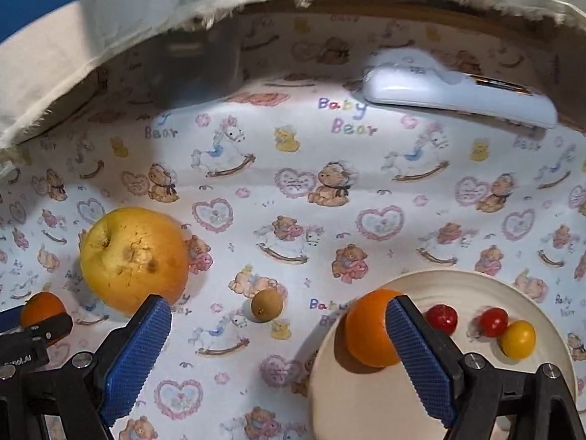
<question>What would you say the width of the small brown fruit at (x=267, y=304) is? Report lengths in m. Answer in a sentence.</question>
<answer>The span of the small brown fruit at (x=267, y=304) from edge to edge is 0.026 metres.</answer>
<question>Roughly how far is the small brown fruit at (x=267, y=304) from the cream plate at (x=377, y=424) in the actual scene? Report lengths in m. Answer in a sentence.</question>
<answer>The real-world distance between the small brown fruit at (x=267, y=304) and the cream plate at (x=377, y=424) is approximately 0.116 metres.</answer>
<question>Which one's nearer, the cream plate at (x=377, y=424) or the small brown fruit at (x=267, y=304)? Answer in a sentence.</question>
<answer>Of the cream plate at (x=377, y=424) and the small brown fruit at (x=267, y=304), nearest the camera position is the cream plate.</answer>
